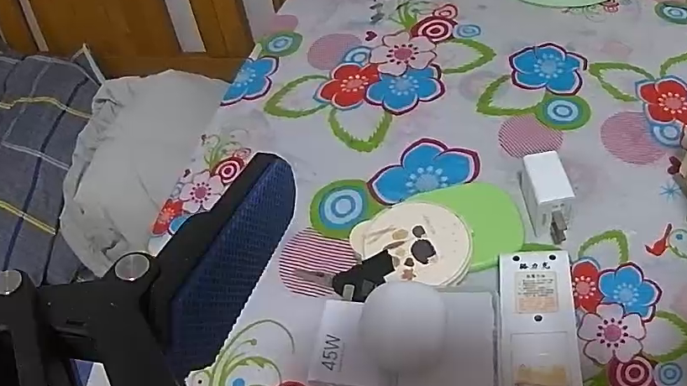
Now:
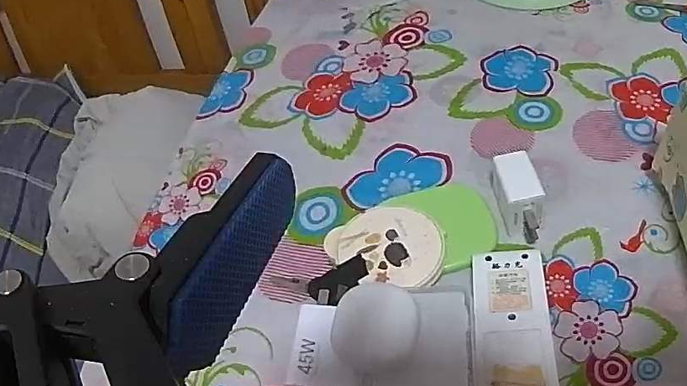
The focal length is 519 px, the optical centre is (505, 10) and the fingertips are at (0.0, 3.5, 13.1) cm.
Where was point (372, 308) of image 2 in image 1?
[398, 306]
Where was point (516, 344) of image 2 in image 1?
[541, 345]
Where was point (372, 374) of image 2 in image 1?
[397, 372]
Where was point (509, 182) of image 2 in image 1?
[539, 182]
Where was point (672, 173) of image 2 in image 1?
out of view
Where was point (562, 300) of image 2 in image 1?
[587, 302]
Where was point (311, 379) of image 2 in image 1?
[334, 375]
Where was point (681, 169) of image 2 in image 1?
out of view
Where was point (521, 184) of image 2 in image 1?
[550, 184]
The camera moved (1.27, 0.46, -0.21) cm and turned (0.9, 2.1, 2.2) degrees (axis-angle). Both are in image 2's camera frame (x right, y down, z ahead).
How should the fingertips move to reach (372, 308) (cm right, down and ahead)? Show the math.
Same point in image 1: (398, 306)
Lens distortion: too large to triangulate
Estimated depth ≈ 23.6 cm
Right of the camera ≈ -7.1 cm
Down from the camera ≈ 15.8 cm
From the fingertips = (right, down, depth) − fingertips = (-7.1, 15.8, 23.6) − (0.0, 3.5, 13.1) = (-7.1, 12.3, 10.5) cm
Between the fingers? no
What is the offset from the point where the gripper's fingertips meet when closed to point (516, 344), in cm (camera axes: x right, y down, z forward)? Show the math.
Same point in image 1: (541, 345)
Lens distortion: too large to triangulate
Estimated depth ≈ 24.3 cm
Right of the camera ≈ 0.6 cm
Down from the camera ≈ 18.4 cm
From the fingertips = (right, down, depth) − fingertips = (0.6, 18.4, 24.3) − (0.0, 3.5, 13.1) = (0.6, 14.9, 11.2) cm
Between the fingers? no
